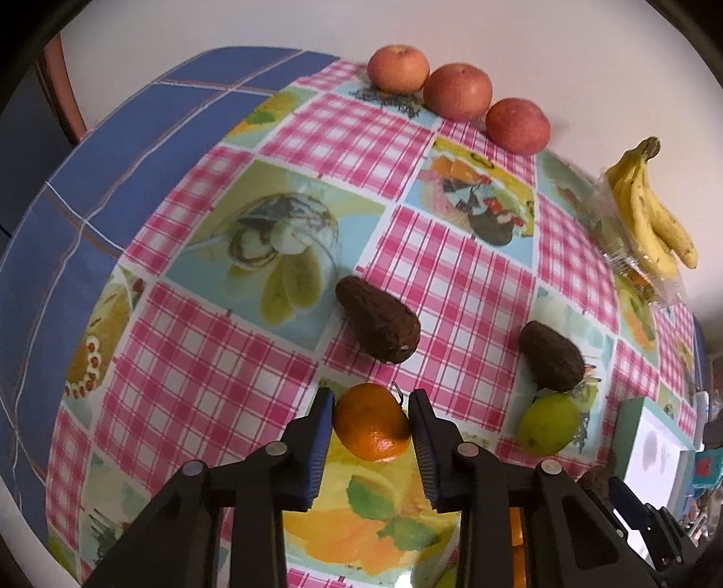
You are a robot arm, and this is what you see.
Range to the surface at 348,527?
about 11.6 cm
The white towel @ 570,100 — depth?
I can't answer that: there isn't a white towel in the photo.
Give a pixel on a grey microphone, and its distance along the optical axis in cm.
This image doesn't seem to have a grey microphone in it.
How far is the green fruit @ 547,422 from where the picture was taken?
about 12.6 cm
